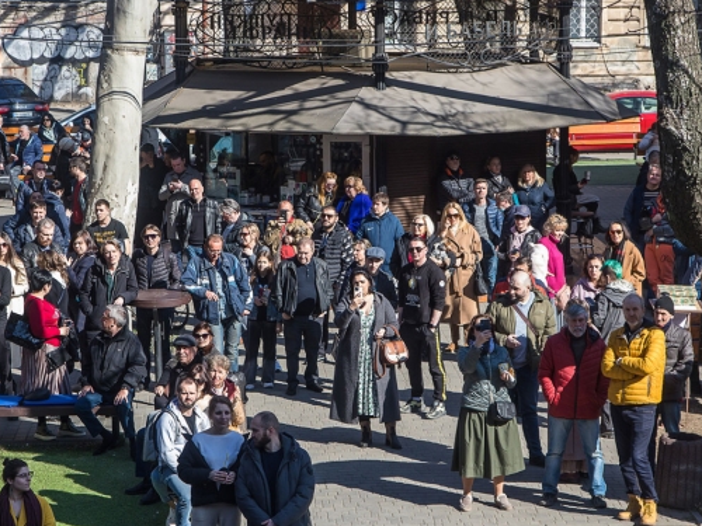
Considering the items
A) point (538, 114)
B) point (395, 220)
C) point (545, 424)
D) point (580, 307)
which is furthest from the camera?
point (538, 114)

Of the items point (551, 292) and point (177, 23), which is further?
point (177, 23)

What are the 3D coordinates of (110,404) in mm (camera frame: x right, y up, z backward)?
(-2382, -1404, -13108)

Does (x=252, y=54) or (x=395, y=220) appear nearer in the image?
(x=395, y=220)

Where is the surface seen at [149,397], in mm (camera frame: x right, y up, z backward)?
(-2240, -1500, -14757)

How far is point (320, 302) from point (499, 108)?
708 cm

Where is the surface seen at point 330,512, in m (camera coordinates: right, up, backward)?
(-0.17, -2.13, -11.36)

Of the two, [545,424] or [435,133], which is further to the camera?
[435,133]

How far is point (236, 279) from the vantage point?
14.7m

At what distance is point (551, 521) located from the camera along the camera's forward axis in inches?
443

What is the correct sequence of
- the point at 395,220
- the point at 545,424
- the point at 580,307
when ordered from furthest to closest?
the point at 395,220, the point at 545,424, the point at 580,307

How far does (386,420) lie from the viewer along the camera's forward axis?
1297 cm

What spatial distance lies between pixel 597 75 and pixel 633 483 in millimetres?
33069

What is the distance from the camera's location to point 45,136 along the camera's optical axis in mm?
28971

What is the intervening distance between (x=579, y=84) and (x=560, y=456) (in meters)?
11.7

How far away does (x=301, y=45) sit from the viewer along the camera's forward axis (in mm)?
20002

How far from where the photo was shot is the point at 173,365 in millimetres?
12054

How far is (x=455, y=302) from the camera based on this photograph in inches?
634

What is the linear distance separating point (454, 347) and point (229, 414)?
6.57 meters

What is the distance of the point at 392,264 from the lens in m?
16.3

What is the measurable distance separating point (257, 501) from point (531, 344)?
3.93 m

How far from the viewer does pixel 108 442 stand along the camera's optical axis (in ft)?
43.6

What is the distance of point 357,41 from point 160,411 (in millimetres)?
11351
